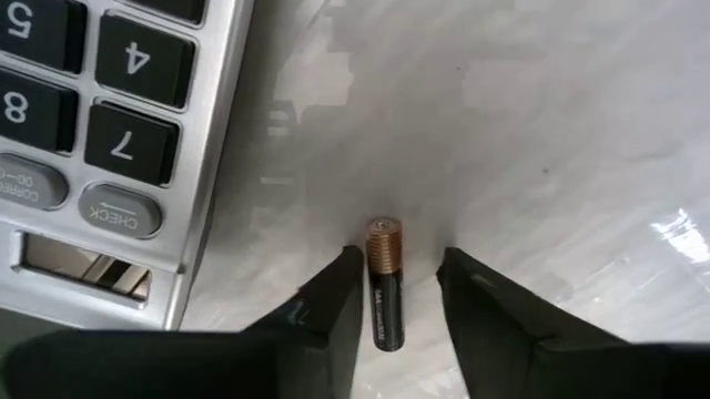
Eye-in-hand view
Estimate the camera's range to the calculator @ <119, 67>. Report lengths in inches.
2.8 in
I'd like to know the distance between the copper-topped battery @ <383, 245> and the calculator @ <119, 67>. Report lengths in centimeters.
7.2 cm
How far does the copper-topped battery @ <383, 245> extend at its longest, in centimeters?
1.5 cm
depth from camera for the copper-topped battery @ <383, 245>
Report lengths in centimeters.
9.8 cm
